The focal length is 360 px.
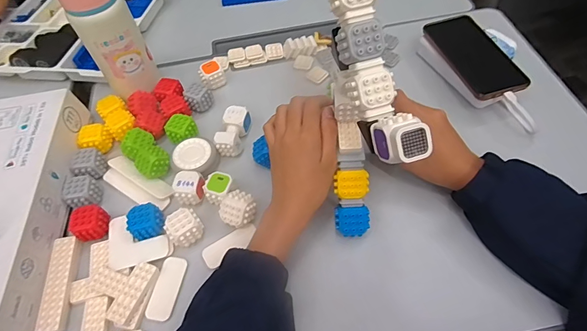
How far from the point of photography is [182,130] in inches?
19.08

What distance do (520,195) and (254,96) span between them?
0.372 meters

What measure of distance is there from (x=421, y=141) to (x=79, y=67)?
571 mm

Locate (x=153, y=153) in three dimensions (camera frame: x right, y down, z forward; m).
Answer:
(-0.175, -0.016, 0.458)

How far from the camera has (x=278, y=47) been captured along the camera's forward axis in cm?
60.6

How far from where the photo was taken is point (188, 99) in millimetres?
522

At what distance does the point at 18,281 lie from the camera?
35.9 centimetres

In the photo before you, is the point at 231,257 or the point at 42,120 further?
the point at 42,120

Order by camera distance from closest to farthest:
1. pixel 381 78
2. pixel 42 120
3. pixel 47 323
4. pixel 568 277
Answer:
1. pixel 381 78
2. pixel 568 277
3. pixel 47 323
4. pixel 42 120

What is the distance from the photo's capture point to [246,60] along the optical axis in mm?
600

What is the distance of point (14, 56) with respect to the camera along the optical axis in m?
0.600

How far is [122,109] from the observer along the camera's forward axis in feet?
1.720

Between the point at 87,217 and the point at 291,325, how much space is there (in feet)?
0.851

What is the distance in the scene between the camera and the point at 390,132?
0.270m

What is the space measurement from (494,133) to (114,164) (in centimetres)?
51.0

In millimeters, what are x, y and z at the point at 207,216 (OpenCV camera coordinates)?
(-105, 63, 444)

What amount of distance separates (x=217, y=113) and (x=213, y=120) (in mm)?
14

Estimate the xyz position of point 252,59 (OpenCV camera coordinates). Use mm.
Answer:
(-68, -175, 601)

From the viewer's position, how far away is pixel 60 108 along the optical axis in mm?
478

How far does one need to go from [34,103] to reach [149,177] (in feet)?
0.618

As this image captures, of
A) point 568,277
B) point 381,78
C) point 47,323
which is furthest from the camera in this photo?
point 47,323

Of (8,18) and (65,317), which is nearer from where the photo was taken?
(65,317)

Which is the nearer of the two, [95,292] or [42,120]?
[95,292]
